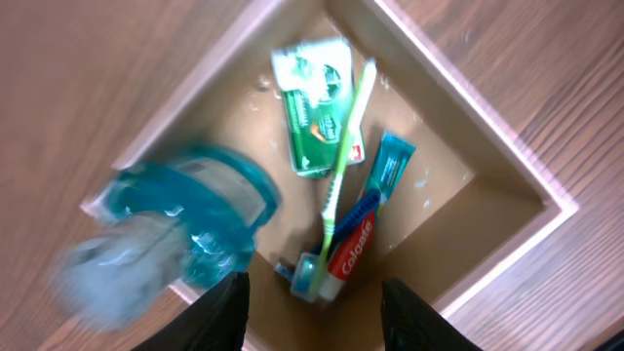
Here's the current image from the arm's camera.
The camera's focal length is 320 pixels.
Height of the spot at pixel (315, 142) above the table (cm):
3
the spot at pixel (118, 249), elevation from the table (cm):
17
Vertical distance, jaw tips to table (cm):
18
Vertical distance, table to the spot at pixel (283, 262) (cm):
0
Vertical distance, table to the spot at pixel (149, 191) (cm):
13
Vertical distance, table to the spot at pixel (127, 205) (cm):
14
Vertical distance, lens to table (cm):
27
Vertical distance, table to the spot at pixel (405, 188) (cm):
0
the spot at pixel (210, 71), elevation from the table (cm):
10
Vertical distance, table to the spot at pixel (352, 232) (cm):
2
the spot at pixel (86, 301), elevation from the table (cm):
17
